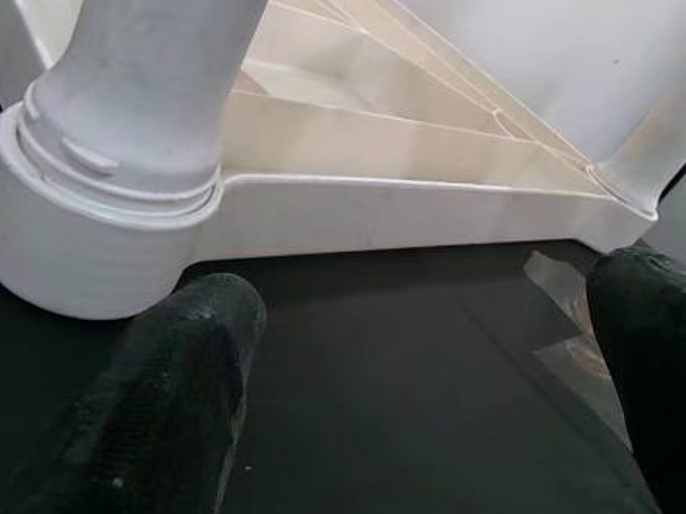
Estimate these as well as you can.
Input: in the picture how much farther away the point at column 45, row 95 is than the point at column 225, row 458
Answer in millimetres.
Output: 101 millimetres
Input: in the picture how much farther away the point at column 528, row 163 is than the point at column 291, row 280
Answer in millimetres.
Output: 204 millimetres
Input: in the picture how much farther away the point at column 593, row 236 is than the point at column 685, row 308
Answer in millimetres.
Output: 441 millimetres
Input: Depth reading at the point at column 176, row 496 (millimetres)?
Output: 69 millimetres
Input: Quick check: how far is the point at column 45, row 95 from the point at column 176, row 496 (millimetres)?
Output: 157 millimetres
